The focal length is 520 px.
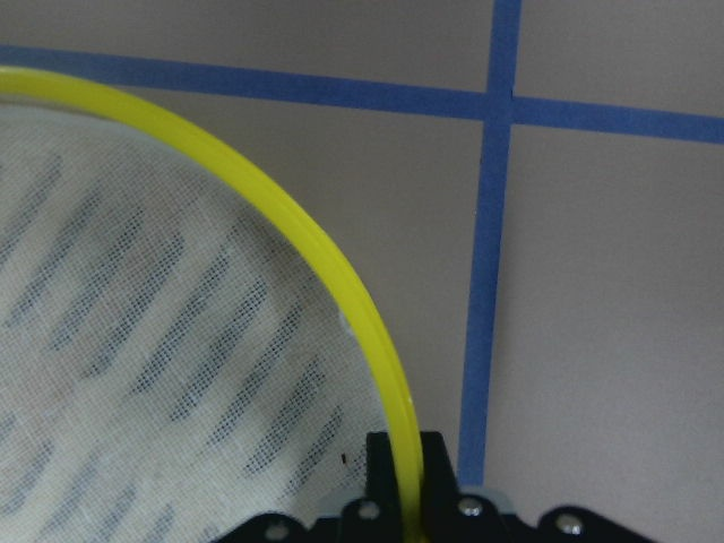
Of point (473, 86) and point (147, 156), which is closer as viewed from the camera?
point (147, 156)

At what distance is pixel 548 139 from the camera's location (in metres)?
0.187

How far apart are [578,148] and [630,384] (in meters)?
0.088

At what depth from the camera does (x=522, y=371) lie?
190 mm

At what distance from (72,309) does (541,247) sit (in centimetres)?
15.6

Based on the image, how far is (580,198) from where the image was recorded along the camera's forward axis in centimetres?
18.8

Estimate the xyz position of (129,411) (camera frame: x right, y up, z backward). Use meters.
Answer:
(-0.074, -0.044, -0.161)

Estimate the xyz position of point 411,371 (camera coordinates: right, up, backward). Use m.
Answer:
(0.015, -0.037, -0.187)

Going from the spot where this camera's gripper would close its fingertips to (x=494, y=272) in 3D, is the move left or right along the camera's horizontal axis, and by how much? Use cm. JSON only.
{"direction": "right", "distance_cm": 3.4}

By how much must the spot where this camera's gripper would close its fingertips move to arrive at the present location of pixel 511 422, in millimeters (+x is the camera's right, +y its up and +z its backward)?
(41, 4, -30)

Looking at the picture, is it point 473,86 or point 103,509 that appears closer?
point 103,509

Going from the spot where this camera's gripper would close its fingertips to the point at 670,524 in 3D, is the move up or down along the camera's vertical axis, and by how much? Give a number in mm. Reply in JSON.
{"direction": "down", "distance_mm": 36}

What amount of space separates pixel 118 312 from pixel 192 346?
2.5 centimetres

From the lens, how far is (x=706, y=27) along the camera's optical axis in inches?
7.42

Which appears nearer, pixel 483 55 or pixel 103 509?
pixel 103 509

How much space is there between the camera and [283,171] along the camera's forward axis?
18.2cm

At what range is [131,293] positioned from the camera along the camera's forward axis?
0.520 ft

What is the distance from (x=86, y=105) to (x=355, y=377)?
3.96 inches

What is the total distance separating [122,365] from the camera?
160 mm

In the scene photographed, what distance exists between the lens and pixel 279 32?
180 millimetres

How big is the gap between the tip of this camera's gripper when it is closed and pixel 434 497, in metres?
0.039

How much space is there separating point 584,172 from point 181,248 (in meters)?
0.140

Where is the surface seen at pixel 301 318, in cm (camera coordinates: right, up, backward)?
(-2.0, -1.5, -15.7)

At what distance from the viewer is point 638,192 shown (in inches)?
7.46

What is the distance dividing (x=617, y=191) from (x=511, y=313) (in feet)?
0.192
